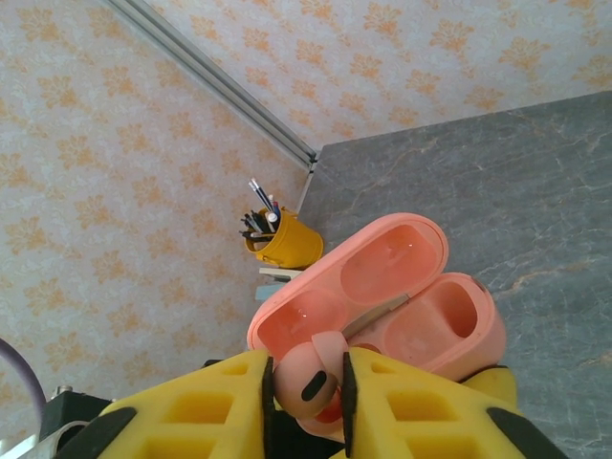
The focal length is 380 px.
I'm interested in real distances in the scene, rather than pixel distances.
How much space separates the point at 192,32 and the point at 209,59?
0.058m

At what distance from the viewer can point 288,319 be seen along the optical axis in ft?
0.345

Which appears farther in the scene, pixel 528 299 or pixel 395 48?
pixel 395 48

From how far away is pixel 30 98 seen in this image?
54.2 cm

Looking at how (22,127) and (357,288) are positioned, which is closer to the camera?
(357,288)

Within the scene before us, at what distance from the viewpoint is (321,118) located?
2.506 feet

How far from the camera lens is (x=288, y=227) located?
648mm

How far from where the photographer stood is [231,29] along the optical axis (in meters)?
0.620

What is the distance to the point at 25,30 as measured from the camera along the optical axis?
21.21 inches

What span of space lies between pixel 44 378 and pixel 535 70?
0.828m

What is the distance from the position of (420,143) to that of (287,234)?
0.937ft

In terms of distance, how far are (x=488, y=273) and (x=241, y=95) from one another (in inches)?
22.43

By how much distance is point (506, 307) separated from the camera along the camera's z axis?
45.1 centimetres

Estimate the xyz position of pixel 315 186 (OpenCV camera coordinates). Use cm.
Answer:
(1.1, -8.5, 81.3)

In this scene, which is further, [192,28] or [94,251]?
[192,28]

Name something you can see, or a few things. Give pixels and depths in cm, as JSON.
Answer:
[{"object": "open pink charging case", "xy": [382, 287], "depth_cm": 10.2}]

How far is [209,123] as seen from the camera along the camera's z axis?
745 millimetres

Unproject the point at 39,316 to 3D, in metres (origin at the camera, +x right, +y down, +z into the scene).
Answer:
(-0.403, 0.134, 0.552)
